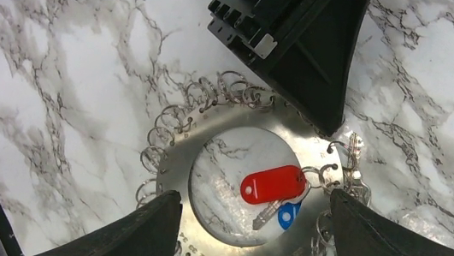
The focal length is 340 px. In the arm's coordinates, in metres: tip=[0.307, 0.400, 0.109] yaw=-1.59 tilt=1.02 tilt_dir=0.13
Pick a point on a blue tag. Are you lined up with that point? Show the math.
Blue tag: at (288, 211)
Where the gripper would land if lowered straight down: (287, 198)
Gap right in the picture ≈ 0.000 m
Gap up in the picture ≈ -0.009 m
Picture right, in the arm's axes = (cos(yaw), sin(yaw)) = (cos(-1.59), sin(-1.59)) = (-0.019, -1.000)
Picture up, in the arm's axes = (-sin(yaw), cos(yaw)) = (1.000, -0.019)
Move = gap right · picture right + gap up · picture up = 0.000 · (-0.019, -1.000) + (-0.009) · (1.000, -0.019) = (-0.009, 0.000) m
New position = tip + move = (0.307, 0.400) + (-0.009, 0.000) = (0.298, 0.400) m
Distance to move = √((-0.009)² + 0.000²) = 0.009 m
Lined up (within 0.02 m)? 0.009 < 0.02, so yes
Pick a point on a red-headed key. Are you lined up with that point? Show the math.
Red-headed key: at (280, 183)
Where the gripper would land if lowered straight down: (287, 198)
Gap right in the picture ≈ -0.004 m
Gap up in the picture ≈ 0.010 m
Picture right, in the arm's axes = (cos(yaw), sin(yaw)) = (cos(-1.59), sin(-1.59)) = (-0.019, -1.000)
Picture up, in the arm's axes = (-sin(yaw), cos(yaw)) = (1.000, -0.019)
Move = gap right · picture right + gap up · picture up = -0.004 · (-0.019, -1.000) + 0.010 · (1.000, -0.019) = (0.010, 0.004) m
New position = tip + move = (0.307, 0.400) + (0.010, 0.004) = (0.317, 0.404) m
Distance to move = √(0.010² + 0.004²) = 0.011 m
Lined up (within 0.02 m)? 0.011 < 0.02, so yes
